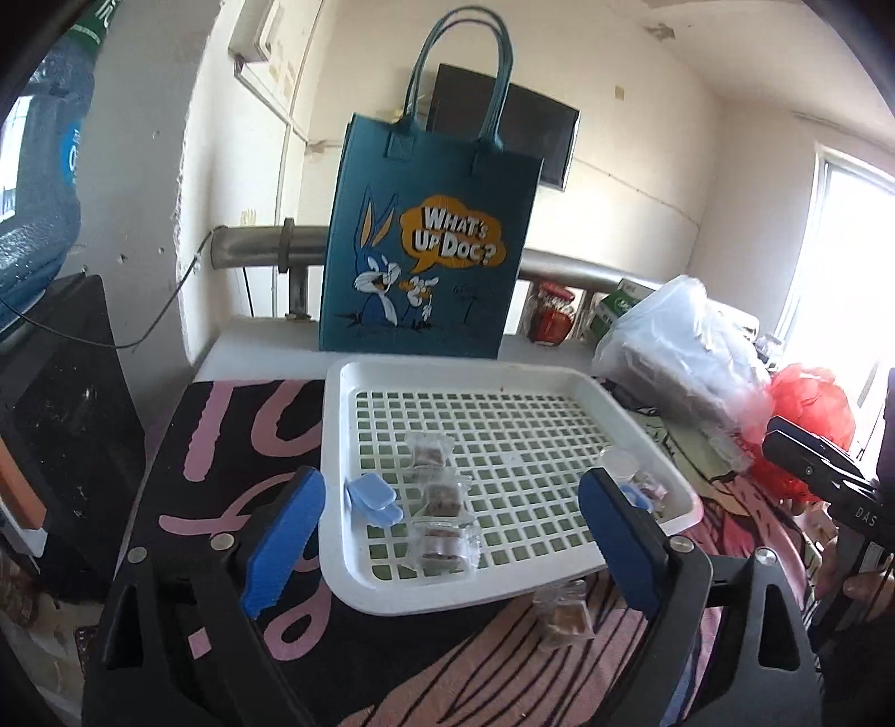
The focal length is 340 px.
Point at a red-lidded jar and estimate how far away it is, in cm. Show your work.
Pixel: (554, 314)
Edges: (546, 344), (560, 285)
Apparent span = sqrt((560 - 546)^2 + (344 - 285)^2) = 61 px
Real span ≈ 10.5 cm
Distance = focal length * real span / apparent span = 340 * 10.5 / 61 = 58.5 cm
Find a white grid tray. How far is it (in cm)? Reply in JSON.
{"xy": [530, 430], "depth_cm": 33.8}
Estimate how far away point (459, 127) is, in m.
1.189
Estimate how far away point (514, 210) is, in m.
0.405
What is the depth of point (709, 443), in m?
0.385
